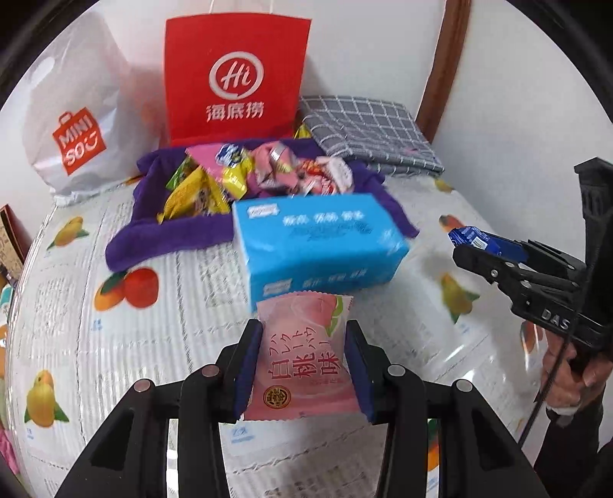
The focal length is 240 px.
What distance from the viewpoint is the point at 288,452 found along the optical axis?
0.132m

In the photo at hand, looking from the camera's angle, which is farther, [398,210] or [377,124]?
[377,124]

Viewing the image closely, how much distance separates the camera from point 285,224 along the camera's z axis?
0.193 metres

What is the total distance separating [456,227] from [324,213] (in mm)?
298

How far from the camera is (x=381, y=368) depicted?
7.6 cm

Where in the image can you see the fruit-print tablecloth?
[134, 345]

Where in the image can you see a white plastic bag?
[77, 126]

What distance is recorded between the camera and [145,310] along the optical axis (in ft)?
0.602

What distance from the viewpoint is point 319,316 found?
4.40 inches

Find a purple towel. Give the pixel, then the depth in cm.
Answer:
(153,238), 20.6 cm

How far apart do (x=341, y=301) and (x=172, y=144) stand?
0.383m

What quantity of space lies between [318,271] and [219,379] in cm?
13.1

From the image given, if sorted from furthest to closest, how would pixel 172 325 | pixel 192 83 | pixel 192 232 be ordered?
pixel 192 83 → pixel 192 232 → pixel 172 325

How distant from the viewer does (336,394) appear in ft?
0.301

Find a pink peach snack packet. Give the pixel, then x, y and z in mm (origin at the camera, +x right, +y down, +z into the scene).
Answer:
(303, 356), at (1, 40, 99)

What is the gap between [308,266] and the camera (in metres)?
0.181

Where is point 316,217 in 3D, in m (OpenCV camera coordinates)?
(0.013, -0.043, 0.205)

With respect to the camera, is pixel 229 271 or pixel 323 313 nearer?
pixel 323 313

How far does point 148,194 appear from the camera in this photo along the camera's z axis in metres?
0.246

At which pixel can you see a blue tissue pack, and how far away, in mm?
[318,245], 186 mm

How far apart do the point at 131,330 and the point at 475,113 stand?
0.847 metres

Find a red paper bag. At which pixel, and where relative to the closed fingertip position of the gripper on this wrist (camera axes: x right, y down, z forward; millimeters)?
(236, 77), offset (-101, -326, 136)

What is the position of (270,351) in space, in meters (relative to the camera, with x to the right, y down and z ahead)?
(-0.014, 0.039, 0.101)
